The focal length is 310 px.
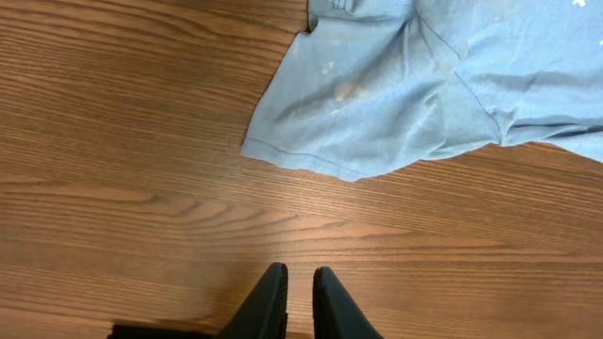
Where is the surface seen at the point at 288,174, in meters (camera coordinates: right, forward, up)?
(-0.012, 0.275, -0.004)

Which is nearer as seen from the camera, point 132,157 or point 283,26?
point 283,26

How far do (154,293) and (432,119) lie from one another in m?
0.347

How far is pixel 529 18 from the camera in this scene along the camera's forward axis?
214mm

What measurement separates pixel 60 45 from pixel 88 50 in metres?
0.019

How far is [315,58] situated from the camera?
0.744 feet

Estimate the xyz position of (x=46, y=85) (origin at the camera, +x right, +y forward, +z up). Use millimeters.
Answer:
(-198, 235, 66)

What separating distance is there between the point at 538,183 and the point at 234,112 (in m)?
0.282

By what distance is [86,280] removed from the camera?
338 mm

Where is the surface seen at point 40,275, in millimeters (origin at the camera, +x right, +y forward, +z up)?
(-289, 334, -116)

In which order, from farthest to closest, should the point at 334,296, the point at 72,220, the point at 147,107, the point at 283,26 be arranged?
the point at 72,220
the point at 147,107
the point at 283,26
the point at 334,296

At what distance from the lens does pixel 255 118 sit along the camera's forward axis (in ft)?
0.815

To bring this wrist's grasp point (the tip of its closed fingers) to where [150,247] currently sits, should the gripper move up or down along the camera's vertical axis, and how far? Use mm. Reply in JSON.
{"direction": "down", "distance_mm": 46}

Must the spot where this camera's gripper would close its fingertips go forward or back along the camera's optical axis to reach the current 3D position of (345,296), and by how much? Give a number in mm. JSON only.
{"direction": "back", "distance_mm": 24}

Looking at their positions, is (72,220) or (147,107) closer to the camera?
(147,107)

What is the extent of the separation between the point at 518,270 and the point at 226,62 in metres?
0.370

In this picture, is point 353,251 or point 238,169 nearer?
point 238,169

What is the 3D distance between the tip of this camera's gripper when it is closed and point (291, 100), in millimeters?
172

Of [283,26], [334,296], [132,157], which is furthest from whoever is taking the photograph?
[132,157]

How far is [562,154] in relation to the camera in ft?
0.876

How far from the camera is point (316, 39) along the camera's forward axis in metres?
0.220

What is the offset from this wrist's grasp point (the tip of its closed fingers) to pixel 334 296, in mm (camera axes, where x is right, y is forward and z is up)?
(8, -24, 4)

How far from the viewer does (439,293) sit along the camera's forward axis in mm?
352

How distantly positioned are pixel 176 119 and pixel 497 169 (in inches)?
11.11

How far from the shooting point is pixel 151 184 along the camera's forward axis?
0.278 meters

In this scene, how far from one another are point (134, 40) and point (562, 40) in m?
0.312

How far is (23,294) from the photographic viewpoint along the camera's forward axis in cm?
34.7
